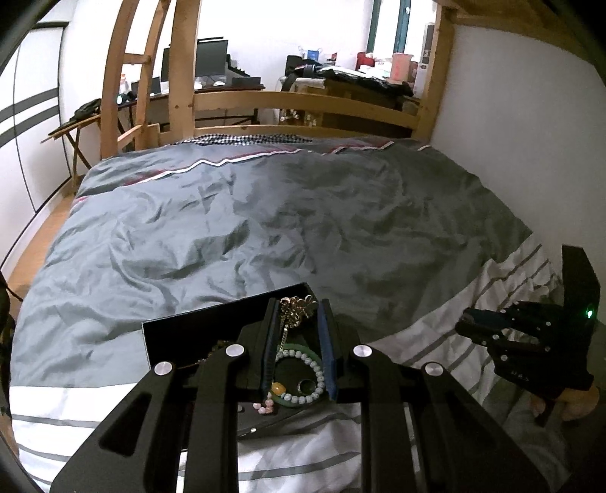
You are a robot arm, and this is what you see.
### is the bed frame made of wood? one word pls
yes

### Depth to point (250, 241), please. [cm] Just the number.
35.3

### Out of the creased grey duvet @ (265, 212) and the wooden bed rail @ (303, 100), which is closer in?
creased grey duvet

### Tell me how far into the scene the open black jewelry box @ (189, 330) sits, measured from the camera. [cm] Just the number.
20.2

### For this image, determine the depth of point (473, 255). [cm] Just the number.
37.9

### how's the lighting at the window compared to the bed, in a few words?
window bright, bed dimmer

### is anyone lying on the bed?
no, nobody on it

